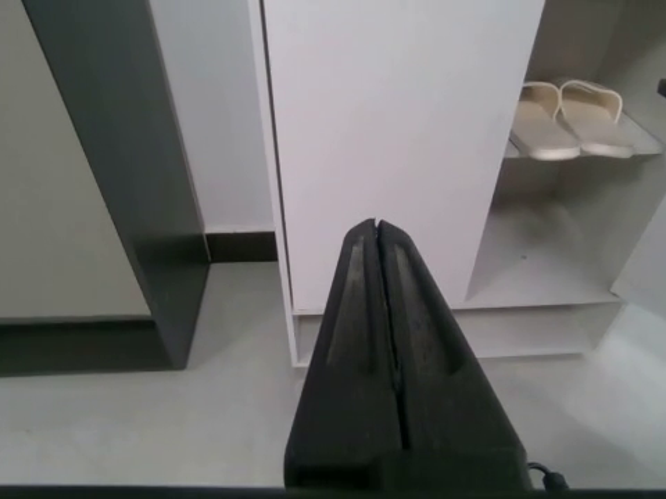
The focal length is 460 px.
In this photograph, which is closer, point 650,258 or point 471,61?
point 471,61

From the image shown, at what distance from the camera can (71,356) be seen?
687 millimetres

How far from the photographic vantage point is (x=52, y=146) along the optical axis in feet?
1.484

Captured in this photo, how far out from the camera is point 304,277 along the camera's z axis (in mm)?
580

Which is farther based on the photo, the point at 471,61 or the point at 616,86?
the point at 616,86

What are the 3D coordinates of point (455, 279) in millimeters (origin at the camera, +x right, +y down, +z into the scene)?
(162, 40, 593)

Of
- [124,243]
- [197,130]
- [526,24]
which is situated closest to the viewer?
[526,24]

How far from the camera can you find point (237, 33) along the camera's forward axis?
643mm

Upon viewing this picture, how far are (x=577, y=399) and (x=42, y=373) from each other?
0.806 metres

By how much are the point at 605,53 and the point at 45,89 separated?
71.3 centimetres

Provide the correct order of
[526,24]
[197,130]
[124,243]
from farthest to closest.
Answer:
1. [197,130]
2. [124,243]
3. [526,24]

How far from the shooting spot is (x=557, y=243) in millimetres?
702

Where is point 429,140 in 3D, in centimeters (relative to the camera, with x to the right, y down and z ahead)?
(10.0, -11.2, 46.7)

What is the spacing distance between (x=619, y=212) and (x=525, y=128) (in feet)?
0.647

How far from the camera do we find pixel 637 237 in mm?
577

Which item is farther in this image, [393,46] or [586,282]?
[586,282]

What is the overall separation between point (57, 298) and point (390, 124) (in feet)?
1.550

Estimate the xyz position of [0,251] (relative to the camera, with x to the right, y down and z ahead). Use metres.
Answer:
(-0.390, 0.003, 0.531)

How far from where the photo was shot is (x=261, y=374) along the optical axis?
69.8 centimetres

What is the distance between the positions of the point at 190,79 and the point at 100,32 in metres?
0.204

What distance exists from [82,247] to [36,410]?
0.296 meters

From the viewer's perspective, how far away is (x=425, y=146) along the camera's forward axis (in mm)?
472

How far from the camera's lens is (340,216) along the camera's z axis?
522 mm
